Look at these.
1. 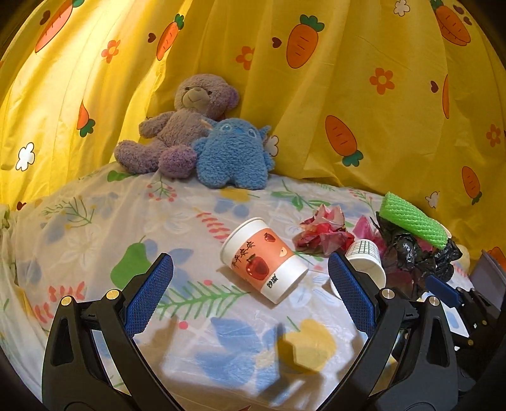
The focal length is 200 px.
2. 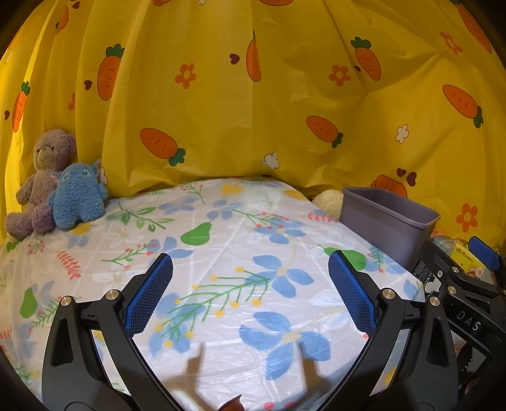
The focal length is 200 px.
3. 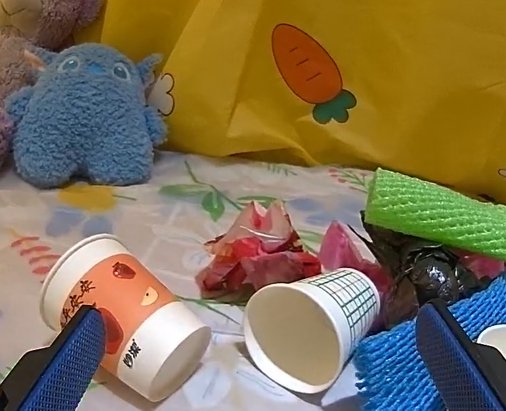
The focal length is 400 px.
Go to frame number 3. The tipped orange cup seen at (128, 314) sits 18.5cm from the camera.
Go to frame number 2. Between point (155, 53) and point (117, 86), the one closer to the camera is point (117, 86).
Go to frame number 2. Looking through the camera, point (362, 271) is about 26.8cm away.
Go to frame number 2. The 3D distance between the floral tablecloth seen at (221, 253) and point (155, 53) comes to 58.3cm.
